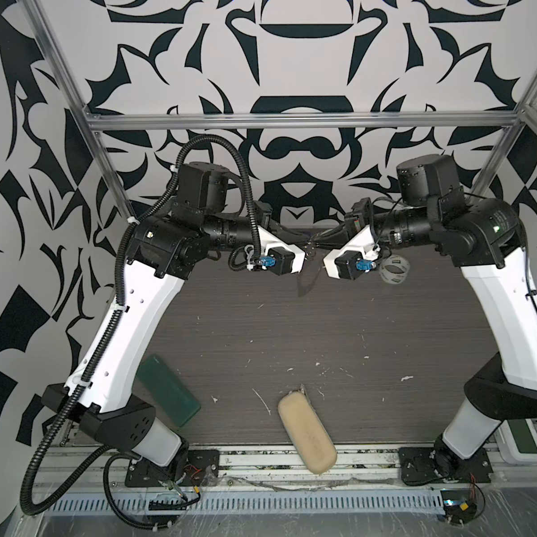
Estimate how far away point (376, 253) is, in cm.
52.1
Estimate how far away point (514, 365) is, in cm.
44.3
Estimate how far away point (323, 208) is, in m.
1.215
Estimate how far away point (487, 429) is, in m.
0.550
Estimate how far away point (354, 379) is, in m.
0.890
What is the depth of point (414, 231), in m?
0.472
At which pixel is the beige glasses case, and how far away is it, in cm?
(307, 432), 76.6 cm
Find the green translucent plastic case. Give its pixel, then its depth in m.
(169, 389), 0.853 m
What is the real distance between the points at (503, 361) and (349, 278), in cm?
23.5
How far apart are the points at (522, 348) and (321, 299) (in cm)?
65.4
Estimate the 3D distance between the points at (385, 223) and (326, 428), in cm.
53.4
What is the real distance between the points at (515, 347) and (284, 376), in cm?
57.9
